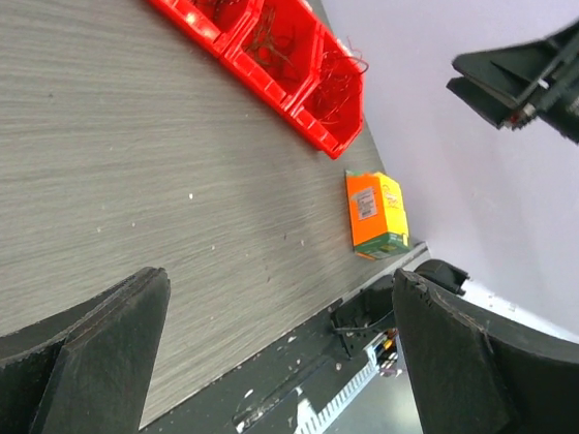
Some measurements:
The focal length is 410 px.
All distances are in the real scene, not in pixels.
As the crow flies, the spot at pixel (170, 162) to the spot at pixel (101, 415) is 37.6 cm.
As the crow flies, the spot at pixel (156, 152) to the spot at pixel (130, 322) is 35.1 cm.
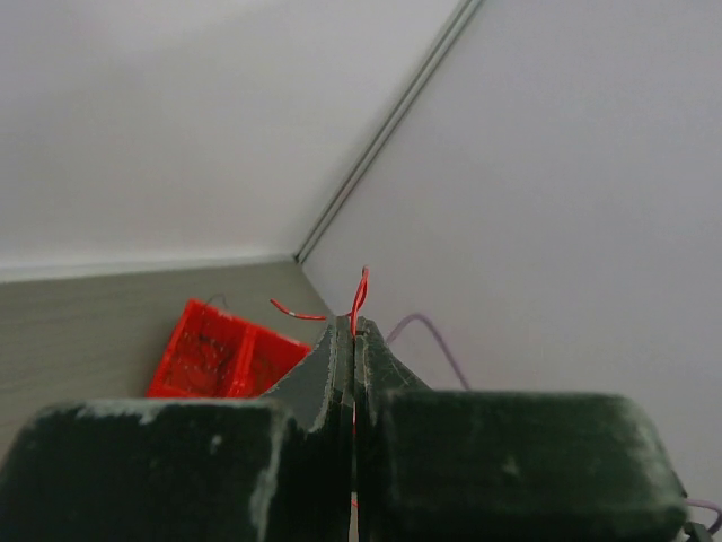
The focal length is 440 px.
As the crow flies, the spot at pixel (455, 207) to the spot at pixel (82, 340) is 72.3 cm.
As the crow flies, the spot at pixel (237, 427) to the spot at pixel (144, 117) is 75.4 cm.
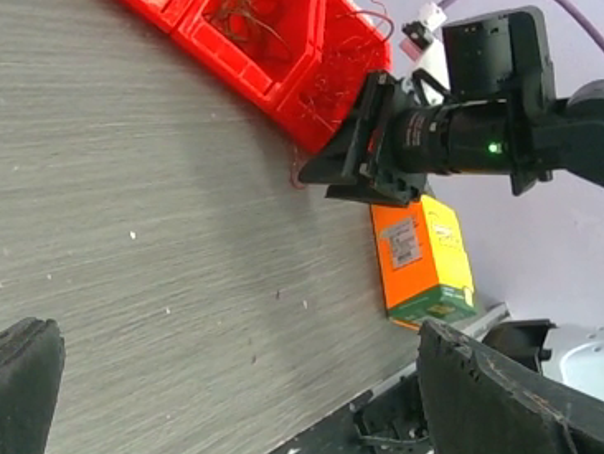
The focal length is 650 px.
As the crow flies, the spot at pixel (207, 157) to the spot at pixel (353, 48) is 27.2 cm.
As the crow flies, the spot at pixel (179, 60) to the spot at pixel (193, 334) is 26.1 cm.
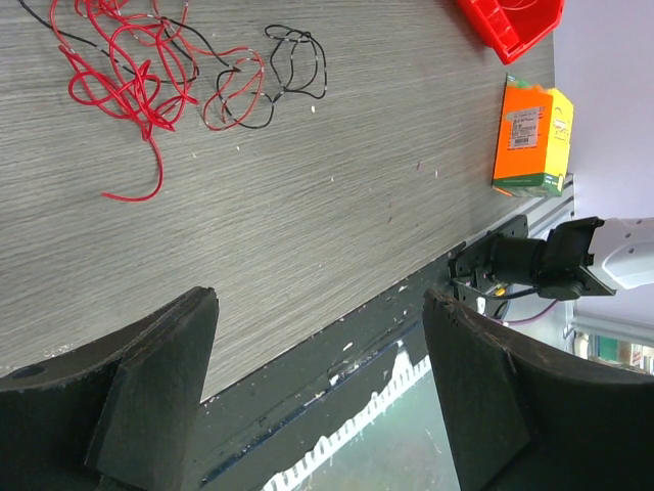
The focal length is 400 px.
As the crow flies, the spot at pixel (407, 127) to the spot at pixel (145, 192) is 27.2 cm.
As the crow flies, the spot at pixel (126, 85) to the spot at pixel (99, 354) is 18.4 cm.
